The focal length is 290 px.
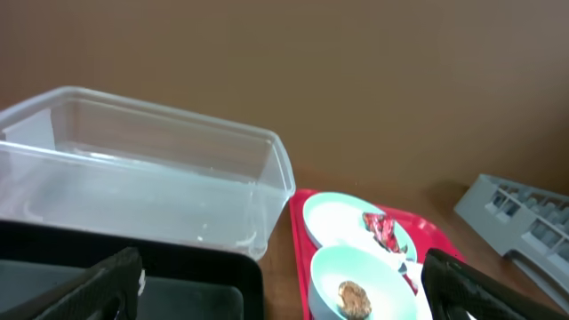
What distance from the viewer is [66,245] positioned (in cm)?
27.0

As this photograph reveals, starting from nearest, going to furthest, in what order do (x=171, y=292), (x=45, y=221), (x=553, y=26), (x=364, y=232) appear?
1. (x=171, y=292)
2. (x=45, y=221)
3. (x=364, y=232)
4. (x=553, y=26)

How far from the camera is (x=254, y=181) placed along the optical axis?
0.503 meters

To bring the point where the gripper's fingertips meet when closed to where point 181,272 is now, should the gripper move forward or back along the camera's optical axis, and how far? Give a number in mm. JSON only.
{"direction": "forward", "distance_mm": 201}

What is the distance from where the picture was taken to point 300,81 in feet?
1.892

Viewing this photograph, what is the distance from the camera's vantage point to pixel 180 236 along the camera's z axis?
1.102 feet

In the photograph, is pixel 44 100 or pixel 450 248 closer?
pixel 44 100

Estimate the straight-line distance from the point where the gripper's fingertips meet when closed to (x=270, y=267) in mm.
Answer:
279

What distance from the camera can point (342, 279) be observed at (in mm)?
350

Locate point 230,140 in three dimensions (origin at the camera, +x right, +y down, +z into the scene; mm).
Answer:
(-87, -34, 466)

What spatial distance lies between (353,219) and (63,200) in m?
0.411

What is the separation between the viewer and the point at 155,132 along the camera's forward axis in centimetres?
44.6

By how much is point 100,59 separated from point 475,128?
801 mm

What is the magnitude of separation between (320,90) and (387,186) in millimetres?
287

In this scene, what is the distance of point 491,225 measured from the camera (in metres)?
0.591

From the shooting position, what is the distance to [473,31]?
1.852 ft

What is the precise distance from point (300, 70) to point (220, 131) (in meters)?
0.217

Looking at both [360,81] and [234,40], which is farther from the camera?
[360,81]

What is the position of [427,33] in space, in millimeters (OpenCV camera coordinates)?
(277, -249, 557)

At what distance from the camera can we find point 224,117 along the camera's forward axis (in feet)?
1.957

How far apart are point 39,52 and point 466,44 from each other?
0.805 m

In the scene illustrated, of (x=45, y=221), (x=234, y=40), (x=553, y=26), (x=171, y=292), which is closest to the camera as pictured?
(x=171, y=292)

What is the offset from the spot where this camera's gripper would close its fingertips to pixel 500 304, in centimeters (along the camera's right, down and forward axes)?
(4.8, -0.3, -3.3)

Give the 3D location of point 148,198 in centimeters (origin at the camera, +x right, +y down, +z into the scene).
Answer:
(-14.4, 4.0, 30.3)

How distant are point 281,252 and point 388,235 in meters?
0.191

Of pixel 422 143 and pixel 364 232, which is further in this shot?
pixel 422 143

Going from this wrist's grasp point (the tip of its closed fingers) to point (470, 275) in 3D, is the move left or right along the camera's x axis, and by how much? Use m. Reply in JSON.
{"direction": "right", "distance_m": 0.048}
